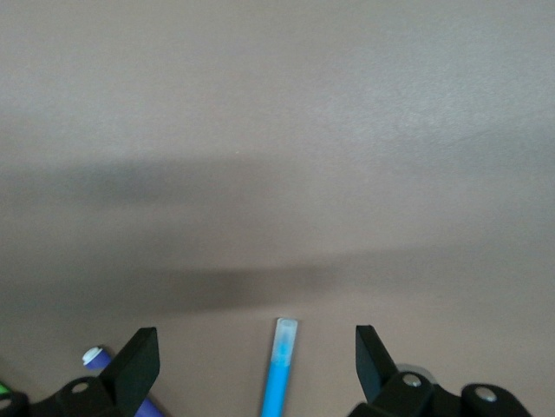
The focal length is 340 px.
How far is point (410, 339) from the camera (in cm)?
26.2
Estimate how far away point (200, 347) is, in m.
0.267
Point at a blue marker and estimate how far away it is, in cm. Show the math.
Pixel: (279, 369)
Edges: (269, 366), (289, 370)
Size in the image = √((289 - 269)² + (370 - 366)²) = 20 px
True size ≈ 1.6 cm
Depth = focal length × true size / size in the image = 340 × 1.6 / 20 = 27.2 cm
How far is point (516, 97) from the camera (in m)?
0.227
